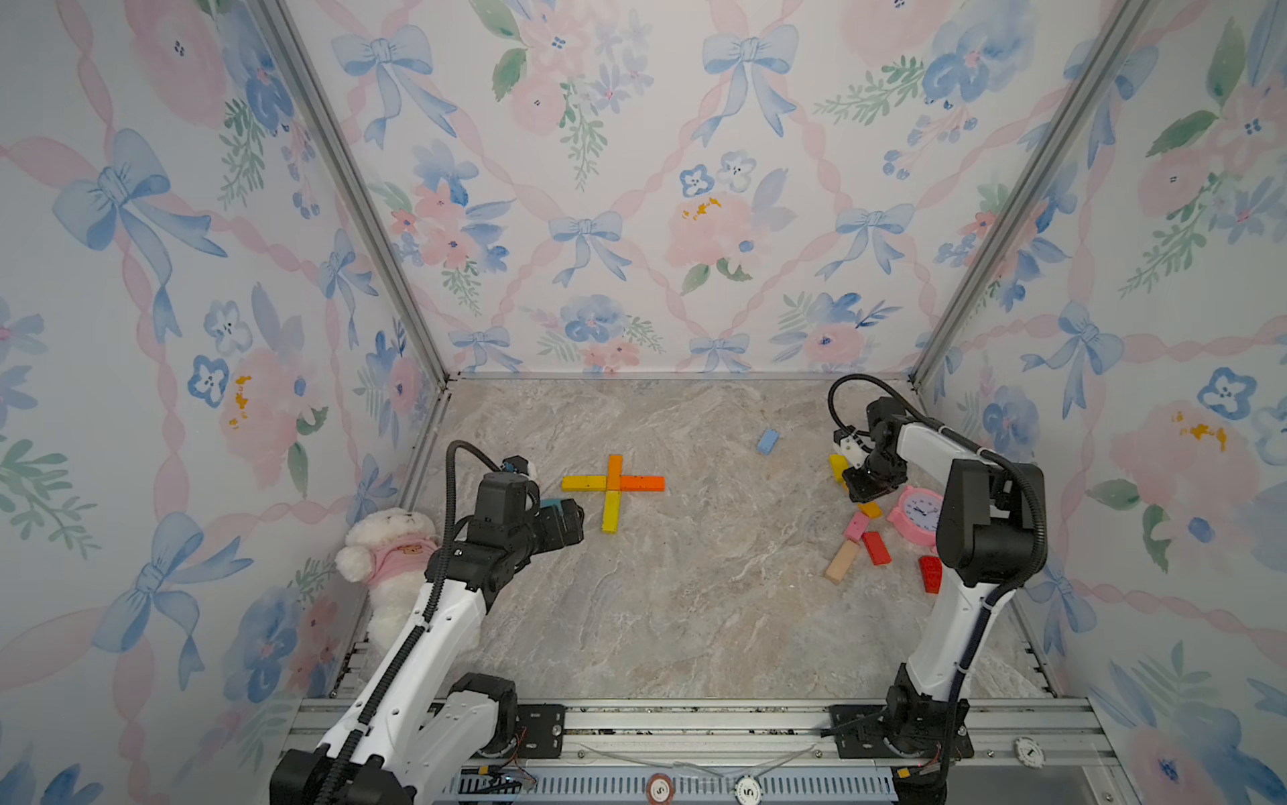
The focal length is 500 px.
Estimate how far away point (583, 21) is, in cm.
73.2
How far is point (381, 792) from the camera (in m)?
0.379
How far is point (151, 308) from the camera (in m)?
0.522
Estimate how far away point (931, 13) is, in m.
0.725
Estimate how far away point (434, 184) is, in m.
0.898
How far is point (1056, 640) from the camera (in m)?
0.848
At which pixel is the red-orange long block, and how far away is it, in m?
(628, 482), 1.026 m
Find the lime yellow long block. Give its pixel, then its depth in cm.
(612, 504), 99.7 cm
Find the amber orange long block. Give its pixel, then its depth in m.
(617, 470), 1.054 m
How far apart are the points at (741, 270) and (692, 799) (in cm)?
93.0
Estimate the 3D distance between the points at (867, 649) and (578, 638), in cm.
48.5
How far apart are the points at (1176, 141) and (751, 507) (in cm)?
80.1
